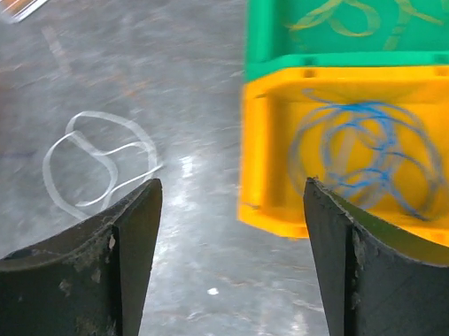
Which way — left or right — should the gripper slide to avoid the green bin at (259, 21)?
Left.
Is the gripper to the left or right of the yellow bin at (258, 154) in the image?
Left.
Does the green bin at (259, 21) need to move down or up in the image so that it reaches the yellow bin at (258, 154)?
Down.
